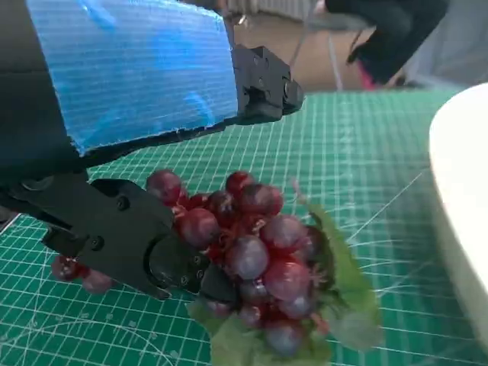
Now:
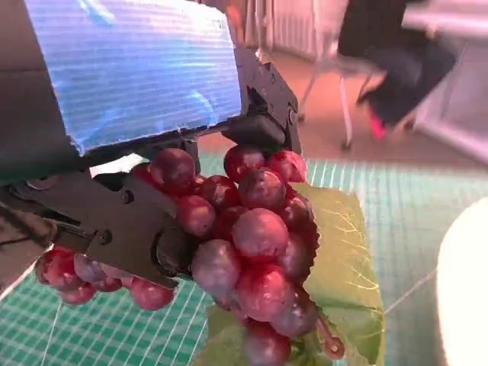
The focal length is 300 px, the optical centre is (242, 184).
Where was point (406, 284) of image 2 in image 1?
[395, 191]
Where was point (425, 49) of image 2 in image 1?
[416, 2]
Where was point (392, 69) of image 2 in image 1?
[381, 22]
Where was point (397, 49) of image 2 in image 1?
[387, 0]
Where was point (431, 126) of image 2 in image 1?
[423, 80]
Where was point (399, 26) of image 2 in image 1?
out of view
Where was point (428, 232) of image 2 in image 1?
[417, 146]
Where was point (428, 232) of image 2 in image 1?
[417, 147]
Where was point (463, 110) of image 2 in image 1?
[453, 62]
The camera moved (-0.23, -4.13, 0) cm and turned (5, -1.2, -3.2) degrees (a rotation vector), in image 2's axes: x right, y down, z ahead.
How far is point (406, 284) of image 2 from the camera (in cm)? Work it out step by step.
Same point in image 1: (395, 191)
Lens distortion: small
With the camera's turn undone = (395, 191) rotated by (-5, 1.2, 3.2) degrees = (403, 226)
Parallax in y = 226 - 284 = -58 px
Pixels from centre = 226 - 184 = 42 px
Depth = (focal length · move down - pixels from centre · move ahead) / parallax = (300 · (-4.13) - 42 · 0) / (-58) = (-1239 - 0) / (-58) = -1239 / (-58) = 21.4 cm
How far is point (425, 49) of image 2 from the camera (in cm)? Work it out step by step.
Same point in image 1: (416, 2)
Lens distortion: small
With the camera's turn undone = (416, 2) rotated by (-5, 1.2, 3.2) degrees = (425, 44)
Parallax in y = 44 - 49 = -5 px, too small to triangulate
Depth by eye ≈ 123.3 cm
